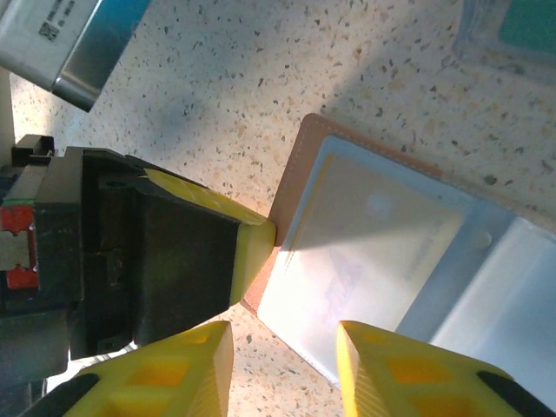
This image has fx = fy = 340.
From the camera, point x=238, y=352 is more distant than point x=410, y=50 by 2.7 inches.
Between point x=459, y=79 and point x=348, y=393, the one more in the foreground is point x=348, y=393.
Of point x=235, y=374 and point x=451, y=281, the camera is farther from point x=235, y=374.
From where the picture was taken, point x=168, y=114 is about 7.7 inches away.
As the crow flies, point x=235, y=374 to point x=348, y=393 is 5.1 inches.
